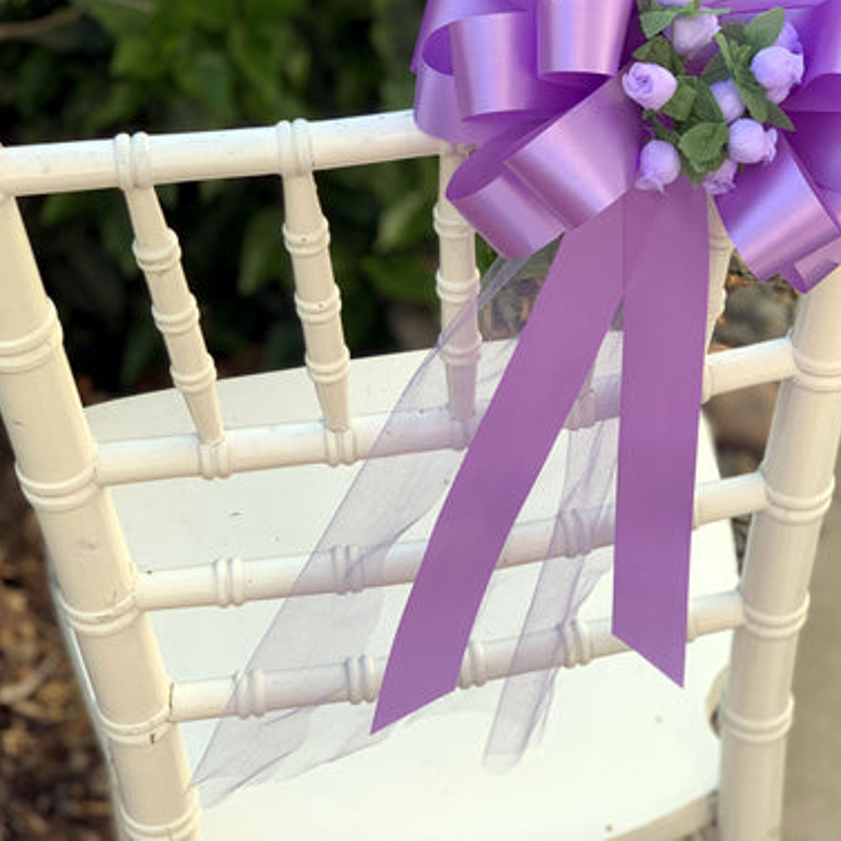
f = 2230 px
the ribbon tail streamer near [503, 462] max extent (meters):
0.246
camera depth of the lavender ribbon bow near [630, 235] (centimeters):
91.5
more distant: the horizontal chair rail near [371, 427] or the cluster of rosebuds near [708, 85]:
horizontal chair rail
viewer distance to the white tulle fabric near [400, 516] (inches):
39.4
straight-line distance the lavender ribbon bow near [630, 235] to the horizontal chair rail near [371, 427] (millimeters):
171
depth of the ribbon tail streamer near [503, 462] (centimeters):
95.8
